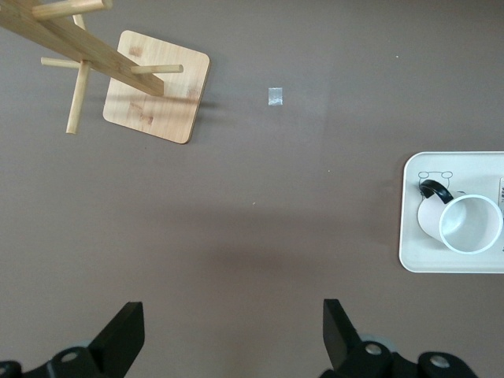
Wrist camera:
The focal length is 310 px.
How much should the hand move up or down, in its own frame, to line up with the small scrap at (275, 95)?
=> Go 0.198 meters up.
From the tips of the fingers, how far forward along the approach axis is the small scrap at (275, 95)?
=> Around 0.385 meters forward.
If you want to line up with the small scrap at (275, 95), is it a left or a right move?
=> Right, as far as I can tell.
